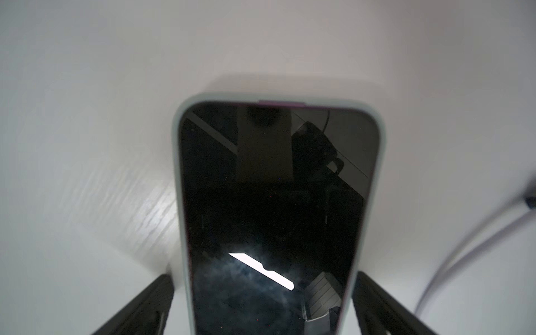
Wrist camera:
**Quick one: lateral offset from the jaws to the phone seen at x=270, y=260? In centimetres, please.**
Right: 0.3 cm.

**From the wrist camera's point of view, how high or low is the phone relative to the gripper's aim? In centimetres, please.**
Up: 1.1 cm.

